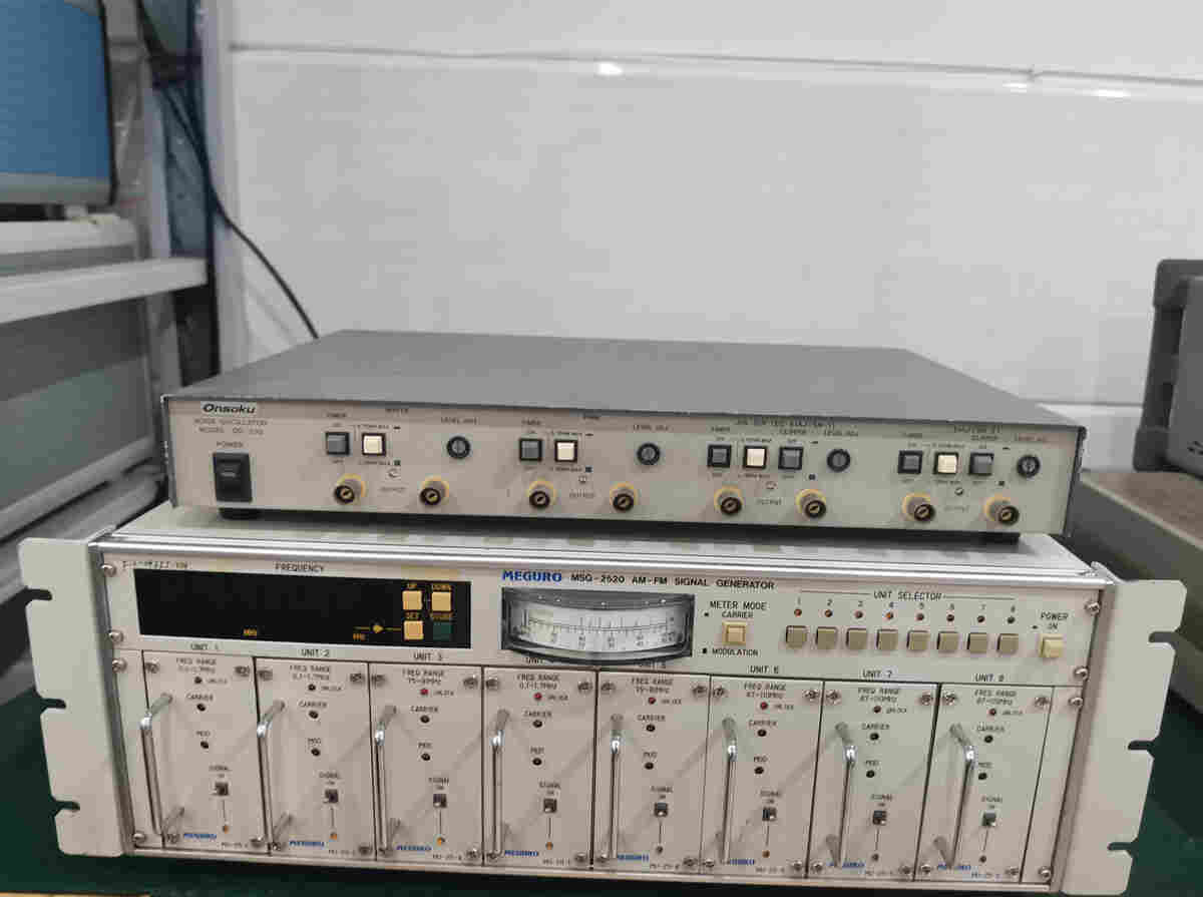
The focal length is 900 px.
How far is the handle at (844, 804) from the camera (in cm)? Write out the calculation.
Edges: (844, 723), (841, 865)
Physical span ≈ 6.0 cm
Span in the image = √((844 - 841)² + (865 - 723)²) = 142 px
Depth = focal length · physical span / span in the image = 900 · 6.0 / 142 = 38.0 cm
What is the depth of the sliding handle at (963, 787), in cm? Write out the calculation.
Edges: (961, 726), (951, 868)
Physical span ≈ 6.1 cm
Span in the image = √((961 - 951)² + (868 - 726)²) = 142 px
Depth = focal length · physical span / span in the image = 900 · 6.1 / 142 = 38.7 cm
